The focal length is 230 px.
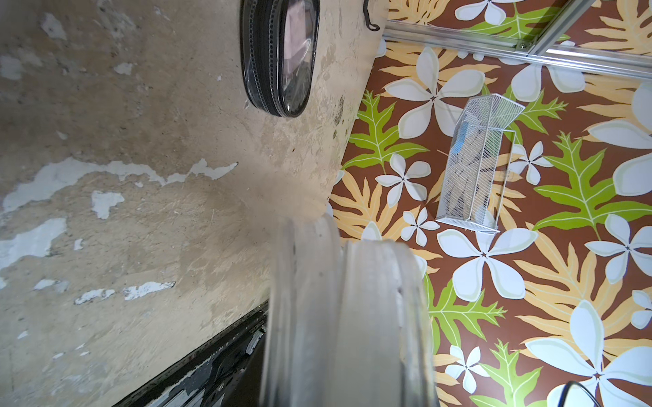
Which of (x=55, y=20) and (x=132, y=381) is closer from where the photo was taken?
(x=55, y=20)

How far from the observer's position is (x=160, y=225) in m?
0.167

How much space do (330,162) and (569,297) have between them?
0.627 meters

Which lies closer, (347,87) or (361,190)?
(347,87)

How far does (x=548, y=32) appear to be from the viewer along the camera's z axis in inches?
20.37

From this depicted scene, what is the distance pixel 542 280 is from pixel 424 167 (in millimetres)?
370

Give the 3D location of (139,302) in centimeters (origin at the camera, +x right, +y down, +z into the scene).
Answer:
(-13.8, 7.0, 17.0)

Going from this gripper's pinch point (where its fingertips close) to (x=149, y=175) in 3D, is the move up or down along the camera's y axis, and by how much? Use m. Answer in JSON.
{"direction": "up", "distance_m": 0.066}

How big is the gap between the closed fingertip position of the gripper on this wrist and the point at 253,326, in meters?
0.337

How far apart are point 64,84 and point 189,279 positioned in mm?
162

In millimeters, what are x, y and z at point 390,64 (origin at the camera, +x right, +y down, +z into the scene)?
(202, -388, 692)

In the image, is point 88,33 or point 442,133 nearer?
point 88,33

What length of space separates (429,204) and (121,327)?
0.637 metres

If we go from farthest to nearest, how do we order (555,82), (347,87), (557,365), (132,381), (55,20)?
1. (555,82)
2. (557,365)
3. (347,87)
4. (132,381)
5. (55,20)

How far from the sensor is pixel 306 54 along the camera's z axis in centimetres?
22.7

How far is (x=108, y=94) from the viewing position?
0.116 metres

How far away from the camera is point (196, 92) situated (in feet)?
0.529

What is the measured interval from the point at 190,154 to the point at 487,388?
2.532 feet

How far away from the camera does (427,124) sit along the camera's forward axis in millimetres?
649

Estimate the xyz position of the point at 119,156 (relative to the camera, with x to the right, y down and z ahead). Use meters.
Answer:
(-0.116, -0.024, 0.129)

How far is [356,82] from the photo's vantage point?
0.520 metres

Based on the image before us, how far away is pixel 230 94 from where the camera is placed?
0.623 ft

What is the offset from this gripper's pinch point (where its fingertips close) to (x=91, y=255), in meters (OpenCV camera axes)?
(-0.134, -0.021, 0.036)

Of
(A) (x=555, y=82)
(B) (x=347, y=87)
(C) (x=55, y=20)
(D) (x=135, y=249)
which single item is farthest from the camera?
(A) (x=555, y=82)

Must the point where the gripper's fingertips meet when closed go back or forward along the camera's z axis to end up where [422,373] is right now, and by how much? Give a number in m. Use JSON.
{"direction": "back", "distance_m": 0.030}

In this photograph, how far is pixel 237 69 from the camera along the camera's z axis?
0.189m

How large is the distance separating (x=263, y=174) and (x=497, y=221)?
59.8 cm
